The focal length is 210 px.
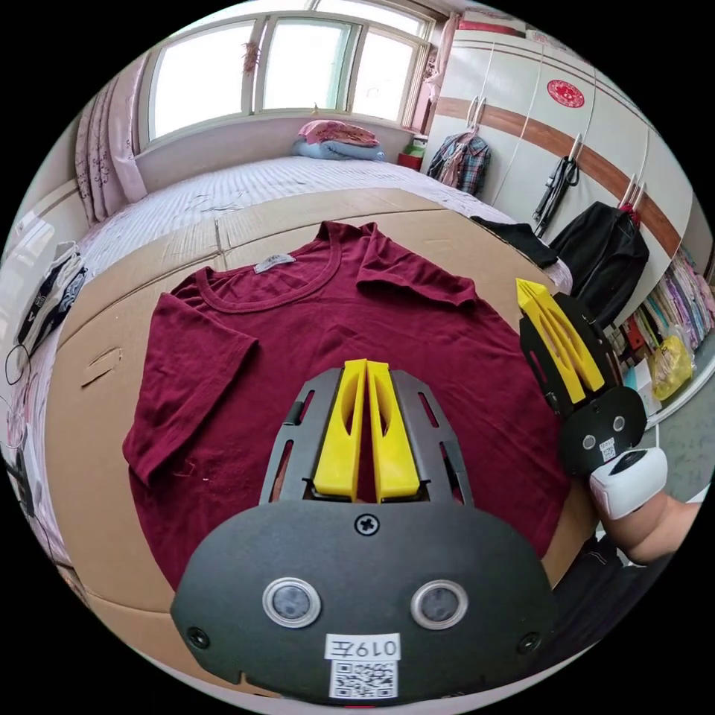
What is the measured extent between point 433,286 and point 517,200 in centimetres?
299.7

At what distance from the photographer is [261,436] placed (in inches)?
10.25

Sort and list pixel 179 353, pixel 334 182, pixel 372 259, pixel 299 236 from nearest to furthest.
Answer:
pixel 179 353, pixel 372 259, pixel 299 236, pixel 334 182

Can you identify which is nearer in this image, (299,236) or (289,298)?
(289,298)

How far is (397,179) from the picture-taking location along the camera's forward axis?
1409 millimetres

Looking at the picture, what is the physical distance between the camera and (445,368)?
0.354 metres

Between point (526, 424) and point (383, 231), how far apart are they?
2.276 feet

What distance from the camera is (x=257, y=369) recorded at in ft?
1.017

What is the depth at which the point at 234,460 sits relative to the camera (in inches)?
9.32

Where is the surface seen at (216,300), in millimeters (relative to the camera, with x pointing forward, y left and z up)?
(375, 310, 133)

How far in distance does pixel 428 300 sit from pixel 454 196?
1664mm

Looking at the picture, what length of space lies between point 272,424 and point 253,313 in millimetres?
223

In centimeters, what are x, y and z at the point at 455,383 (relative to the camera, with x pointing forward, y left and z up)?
(34.2, -16.2, -3.5)

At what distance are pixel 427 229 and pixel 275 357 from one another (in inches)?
29.87

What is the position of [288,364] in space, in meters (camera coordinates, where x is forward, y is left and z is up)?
(0.322, 0.116, -0.002)

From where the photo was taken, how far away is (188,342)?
12.39 inches

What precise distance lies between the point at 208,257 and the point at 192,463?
0.561m

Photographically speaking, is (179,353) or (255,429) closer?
(255,429)

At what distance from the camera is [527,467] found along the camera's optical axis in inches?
10.70

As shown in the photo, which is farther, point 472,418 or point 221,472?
point 472,418

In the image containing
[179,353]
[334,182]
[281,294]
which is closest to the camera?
[179,353]

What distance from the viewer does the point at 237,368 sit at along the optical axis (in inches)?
11.70

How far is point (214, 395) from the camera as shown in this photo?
0.889ft
